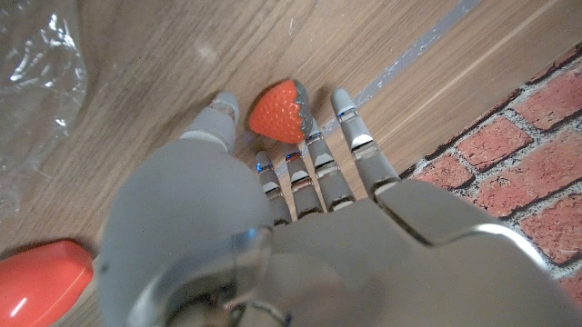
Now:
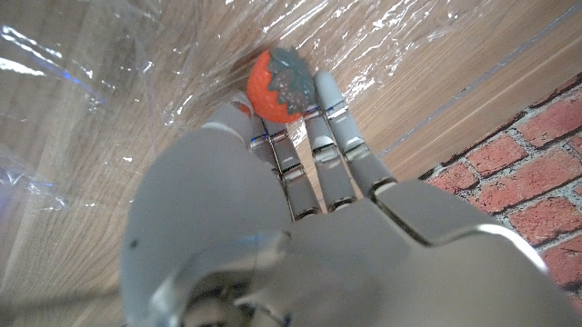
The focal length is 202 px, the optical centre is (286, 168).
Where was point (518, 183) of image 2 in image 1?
[526, 178]
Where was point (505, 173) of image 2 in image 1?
[506, 164]
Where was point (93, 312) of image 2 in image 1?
out of view
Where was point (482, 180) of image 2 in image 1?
[478, 175]
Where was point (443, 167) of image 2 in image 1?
[427, 161]
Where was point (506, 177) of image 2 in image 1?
[509, 170]
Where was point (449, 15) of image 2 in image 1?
out of view
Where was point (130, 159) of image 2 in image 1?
out of view
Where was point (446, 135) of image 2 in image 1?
[437, 101]
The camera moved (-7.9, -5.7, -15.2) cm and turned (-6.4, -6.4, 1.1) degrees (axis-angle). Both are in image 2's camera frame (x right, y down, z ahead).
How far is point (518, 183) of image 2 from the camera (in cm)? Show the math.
Same point in image 1: (526, 178)
Lens distortion: small
Without the rotation = (526, 178) rotated by (6.4, 6.4, -1.1) degrees = (590, 150)
Shift in x = 590 - 518 = 72 px
Pixels from centre = 590 - 286 = 304 px
Depth = (focal length * move right - pixels from centre * move ahead) / shift = (202 * (-7.9) - 304 * (-15.2)) / 72 = (-1595.8 - (-4620.8)) / 72 = 3025 / 72 = 42.0 cm
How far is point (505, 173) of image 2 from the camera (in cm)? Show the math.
Same point in image 1: (506, 164)
Lens distortion: small
Without the rotation = (506, 164) rotated by (6.4, 6.4, -1.1) degrees = (565, 134)
Shift in x = 565 - 505 = 60 px
Pixels from centre = 565 - 286 = 279 px
Depth = (focal length * move right - pixels from centre * move ahead) / shift = (202 * (-7.9) - 279 * (-15.2)) / 60 = (-1595.8 - (-4240.8)) / 60 = 2645 / 60 = 44.1 cm
